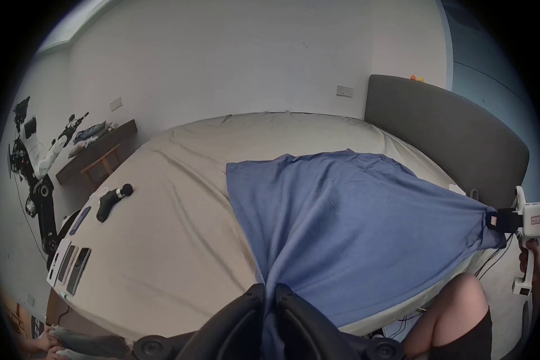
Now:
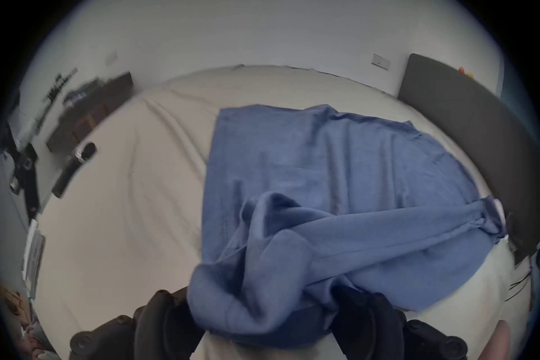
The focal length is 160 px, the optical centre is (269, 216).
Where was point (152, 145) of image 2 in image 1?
[189, 189]
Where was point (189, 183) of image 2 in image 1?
[221, 207]
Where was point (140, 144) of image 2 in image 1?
[179, 188]
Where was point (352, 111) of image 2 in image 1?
[308, 151]
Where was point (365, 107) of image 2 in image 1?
[321, 143]
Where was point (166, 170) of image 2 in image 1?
[206, 202]
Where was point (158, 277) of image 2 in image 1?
[214, 242]
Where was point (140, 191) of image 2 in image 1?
[194, 213]
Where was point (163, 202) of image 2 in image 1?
[210, 216]
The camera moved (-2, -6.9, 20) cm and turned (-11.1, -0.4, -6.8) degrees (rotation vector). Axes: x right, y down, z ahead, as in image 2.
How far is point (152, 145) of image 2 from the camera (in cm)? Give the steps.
Match in image 1: (189, 189)
Lens distortion: too large to triangulate
Depth by eye: about 19.8 cm
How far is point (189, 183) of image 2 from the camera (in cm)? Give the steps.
Match in image 1: (221, 207)
Lens distortion: too large to triangulate
Depth by eye: about 14.9 cm
